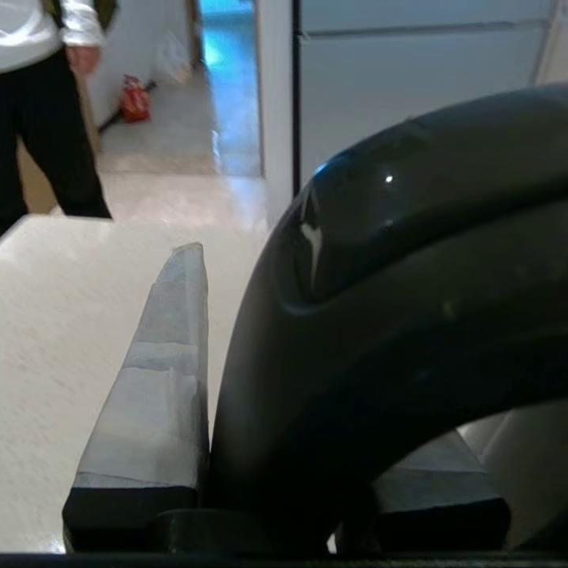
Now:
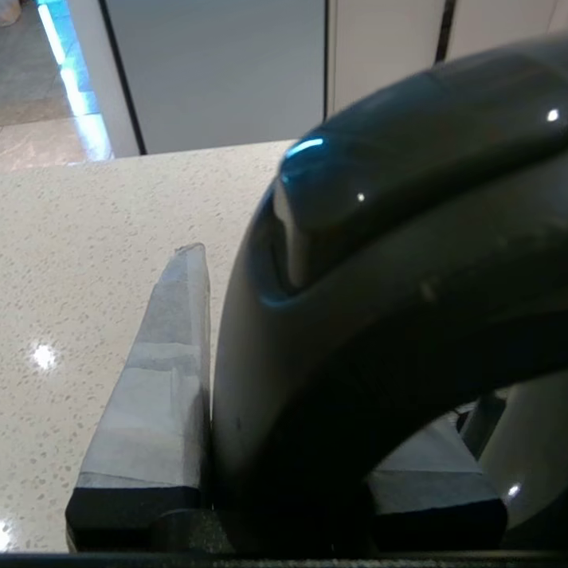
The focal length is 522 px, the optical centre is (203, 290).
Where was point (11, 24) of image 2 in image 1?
[180, 84]
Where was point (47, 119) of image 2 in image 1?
[201, 174]
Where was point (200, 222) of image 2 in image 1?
hidden
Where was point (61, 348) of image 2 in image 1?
hidden
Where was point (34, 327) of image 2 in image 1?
hidden
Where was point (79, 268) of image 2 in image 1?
hidden
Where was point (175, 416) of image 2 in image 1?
moved
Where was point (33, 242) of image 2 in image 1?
hidden
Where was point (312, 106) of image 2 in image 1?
hidden
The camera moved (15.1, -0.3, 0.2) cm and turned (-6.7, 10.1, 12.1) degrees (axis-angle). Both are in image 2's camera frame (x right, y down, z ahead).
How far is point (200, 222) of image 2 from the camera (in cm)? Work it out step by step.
In image 1: hidden, so can't triangulate
Estimated depth ≈ 45.2 cm
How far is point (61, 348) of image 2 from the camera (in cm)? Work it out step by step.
In image 1: hidden, so can't triangulate
Estimated depth ≈ 37.4 cm
